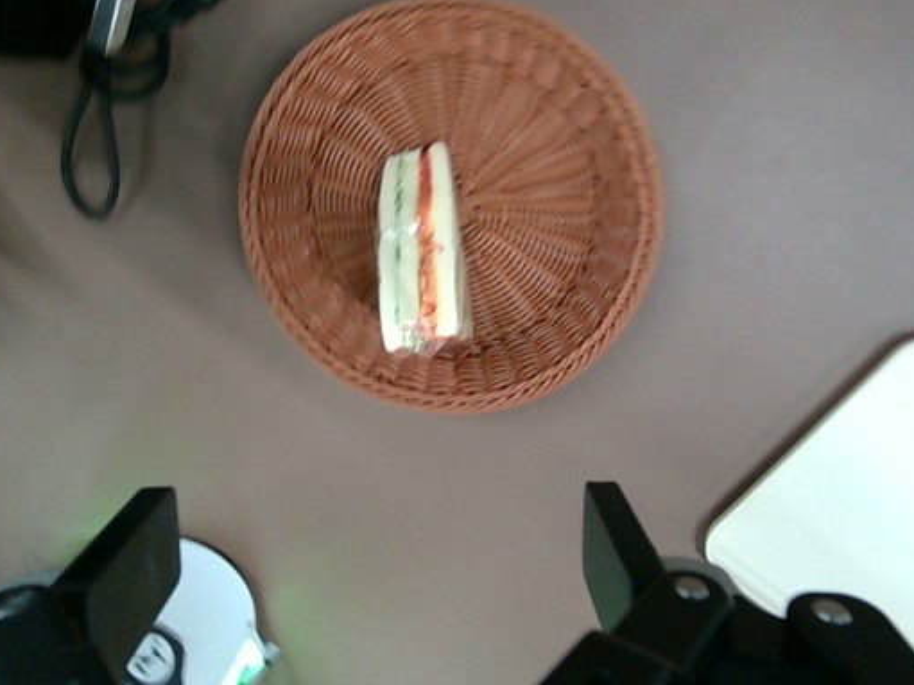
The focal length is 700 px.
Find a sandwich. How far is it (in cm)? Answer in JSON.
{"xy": [423, 250], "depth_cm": 45.7}
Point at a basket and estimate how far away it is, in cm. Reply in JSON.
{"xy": [556, 183], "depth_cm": 51.3}
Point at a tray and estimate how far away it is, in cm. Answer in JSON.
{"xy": [895, 524], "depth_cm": 56.9}
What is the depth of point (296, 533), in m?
0.61
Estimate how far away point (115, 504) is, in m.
0.62
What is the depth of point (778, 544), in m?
0.58
